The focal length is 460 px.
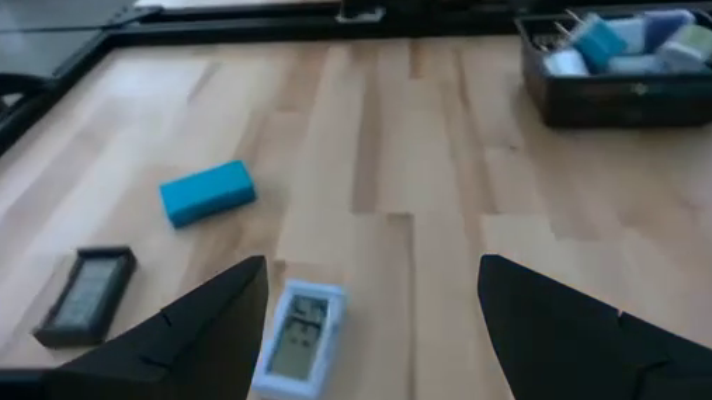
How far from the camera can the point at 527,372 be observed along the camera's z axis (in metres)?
0.087

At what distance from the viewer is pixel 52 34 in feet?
9.322

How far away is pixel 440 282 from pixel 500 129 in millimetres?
165

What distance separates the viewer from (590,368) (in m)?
0.070

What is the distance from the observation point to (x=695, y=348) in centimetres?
6.6

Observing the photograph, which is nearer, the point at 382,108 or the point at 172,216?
the point at 172,216

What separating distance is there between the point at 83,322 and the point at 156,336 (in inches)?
8.63

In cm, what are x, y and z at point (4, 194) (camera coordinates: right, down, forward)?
(-28.0, -0.4, 34.6)

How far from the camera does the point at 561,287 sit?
0.289 feet

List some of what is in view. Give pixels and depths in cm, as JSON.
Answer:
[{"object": "teal block", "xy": [207, 194], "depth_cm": 31.1}]

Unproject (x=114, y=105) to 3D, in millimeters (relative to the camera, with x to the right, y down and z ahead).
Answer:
(-241, -94, 439)

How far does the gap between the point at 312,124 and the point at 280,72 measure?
4.23 inches

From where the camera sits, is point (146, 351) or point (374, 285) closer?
point (146, 351)

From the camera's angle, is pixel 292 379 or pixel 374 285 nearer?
pixel 292 379

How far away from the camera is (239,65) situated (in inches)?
19.19

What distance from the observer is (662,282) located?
0.856ft

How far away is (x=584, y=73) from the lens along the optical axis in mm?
337

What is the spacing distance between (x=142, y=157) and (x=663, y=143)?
0.412 metres
